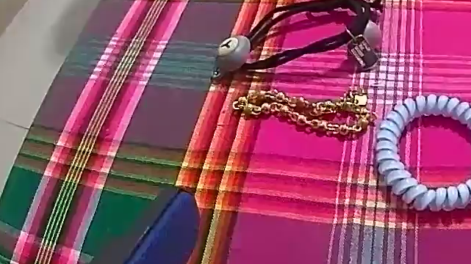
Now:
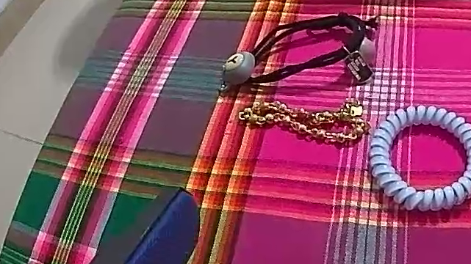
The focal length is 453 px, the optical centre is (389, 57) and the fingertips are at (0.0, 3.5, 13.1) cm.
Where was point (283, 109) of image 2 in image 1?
[280, 97]
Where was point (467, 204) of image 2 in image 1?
out of view
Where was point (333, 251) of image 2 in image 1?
[337, 256]
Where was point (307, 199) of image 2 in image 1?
[307, 198]
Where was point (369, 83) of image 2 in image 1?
[374, 69]
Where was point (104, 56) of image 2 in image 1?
[91, 41]
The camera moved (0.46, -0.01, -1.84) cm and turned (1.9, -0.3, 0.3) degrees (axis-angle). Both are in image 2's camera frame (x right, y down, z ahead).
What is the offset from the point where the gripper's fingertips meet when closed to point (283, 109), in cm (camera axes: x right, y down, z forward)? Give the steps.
Same point in image 1: (280, 97)
Lens distortion: small
Without the rotation = (280, 97) rotated by (-1.9, 0.3, -0.3) degrees = (282, 113)
Shift in y = 113 - 109 = 4 px, too small to triangulate
Estimated depth ≈ 22.1 cm
Right of the camera = (x - centre x) · depth / focal length = (283 - 389) · 22.1 / 453 = -5.2 cm
Down from the camera = (y - centre y) · depth / focal length = (109 - 57) · 22.1 / 453 = 2.5 cm
Offset = (right, down, depth) - fingertips = (-5.2, 2.5, 22.1) - (0.0, 3.5, 13.1) = (-5.2, -1.0, 9.0) cm
Between the fingers? no
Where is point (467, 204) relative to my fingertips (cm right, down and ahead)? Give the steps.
Same point in image 1: out of view, so can't triangulate
Estimated depth ≈ 18.9 cm
Right of the camera ≈ 3.4 cm
Down from the camera ≈ 6.4 cm
Offset = (right, down, depth) - fingertips = (3.4, 6.4, 18.9) - (0.0, 3.5, 13.1) = (3.4, 2.9, 5.8) cm
Between the fingers? no
